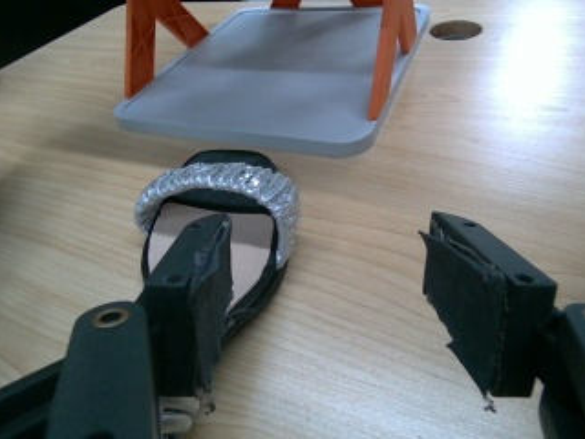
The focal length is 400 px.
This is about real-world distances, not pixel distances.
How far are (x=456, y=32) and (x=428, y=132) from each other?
6.97 inches

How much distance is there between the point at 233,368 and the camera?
18.4 cm

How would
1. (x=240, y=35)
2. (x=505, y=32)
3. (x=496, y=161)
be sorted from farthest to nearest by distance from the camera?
(x=240, y=35) > (x=505, y=32) > (x=496, y=161)

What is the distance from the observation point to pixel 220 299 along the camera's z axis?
0.089 m

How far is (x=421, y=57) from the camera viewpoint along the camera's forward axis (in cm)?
36.4

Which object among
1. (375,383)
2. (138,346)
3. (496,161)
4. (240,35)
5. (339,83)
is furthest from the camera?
(240,35)

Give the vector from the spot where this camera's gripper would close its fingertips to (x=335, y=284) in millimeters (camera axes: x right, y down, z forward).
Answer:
(13, 27, 94)

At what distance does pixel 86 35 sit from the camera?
565mm

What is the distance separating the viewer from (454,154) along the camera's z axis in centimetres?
26.3

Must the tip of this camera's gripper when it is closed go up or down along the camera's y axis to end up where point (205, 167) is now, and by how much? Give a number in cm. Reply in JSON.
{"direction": "up", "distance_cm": 3.4}

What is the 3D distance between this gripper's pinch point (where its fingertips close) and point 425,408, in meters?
0.094

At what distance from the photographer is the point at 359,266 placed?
212 mm

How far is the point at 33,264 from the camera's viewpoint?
25.4 cm

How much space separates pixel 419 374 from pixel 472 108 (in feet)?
0.693

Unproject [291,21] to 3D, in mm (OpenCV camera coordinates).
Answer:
(-1, -227, 454)

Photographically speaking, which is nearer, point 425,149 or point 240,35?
point 425,149

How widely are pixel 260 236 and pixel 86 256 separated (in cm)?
11.9

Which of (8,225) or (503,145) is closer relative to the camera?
(503,145)

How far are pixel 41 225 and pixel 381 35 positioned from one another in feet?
0.894

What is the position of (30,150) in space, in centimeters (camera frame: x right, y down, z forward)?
(-23.8, -6.2, 36.0)

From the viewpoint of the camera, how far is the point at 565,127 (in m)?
0.264

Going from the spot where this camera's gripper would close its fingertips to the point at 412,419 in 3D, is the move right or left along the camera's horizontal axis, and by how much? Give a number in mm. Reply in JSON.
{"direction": "right", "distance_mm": 38}

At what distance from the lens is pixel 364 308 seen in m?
0.194

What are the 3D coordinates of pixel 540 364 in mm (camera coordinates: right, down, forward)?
(45, 26, 71)

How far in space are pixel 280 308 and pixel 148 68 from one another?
0.299m

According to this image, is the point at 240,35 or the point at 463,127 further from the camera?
the point at 240,35

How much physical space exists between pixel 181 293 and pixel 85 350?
0.017 m
